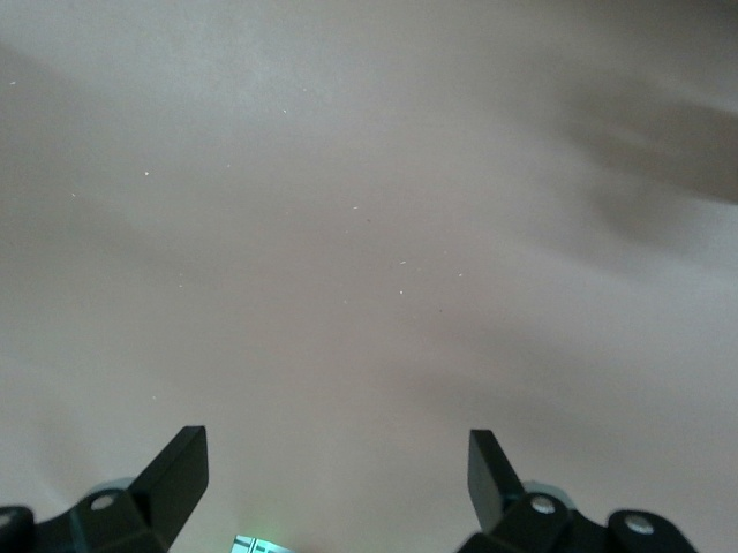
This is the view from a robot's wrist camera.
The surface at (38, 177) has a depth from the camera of 0.563 m.
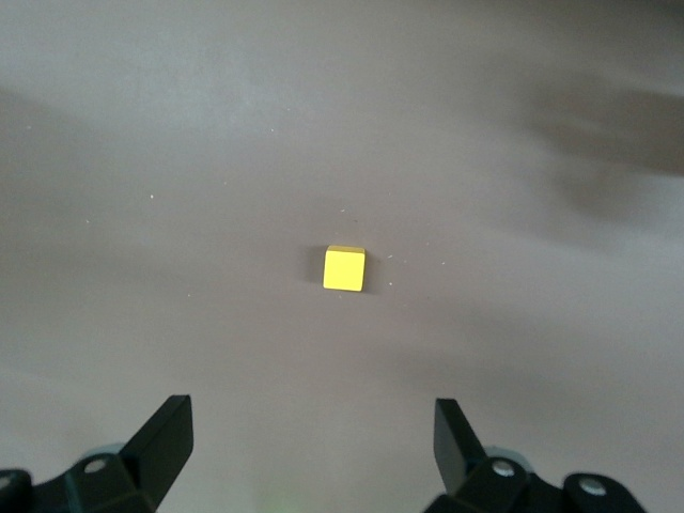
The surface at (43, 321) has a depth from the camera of 0.612 m.
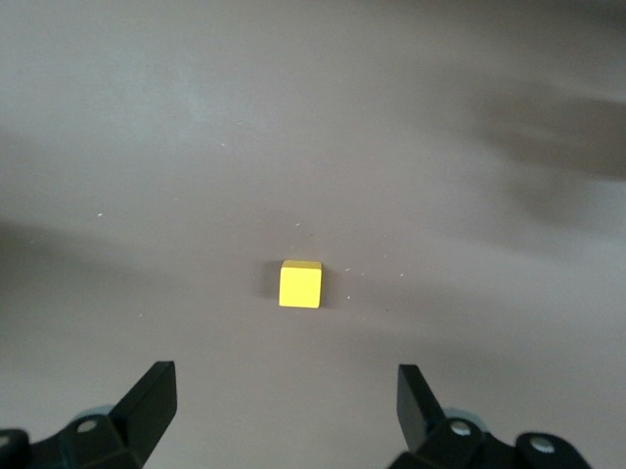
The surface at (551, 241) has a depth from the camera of 0.498 m.
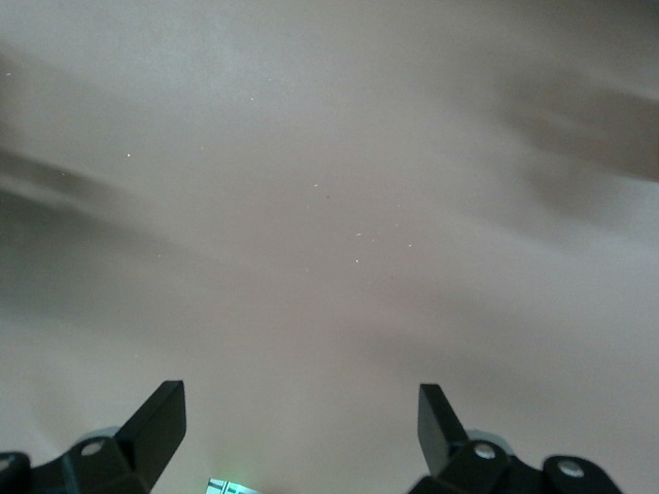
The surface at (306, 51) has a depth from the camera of 0.511 m.
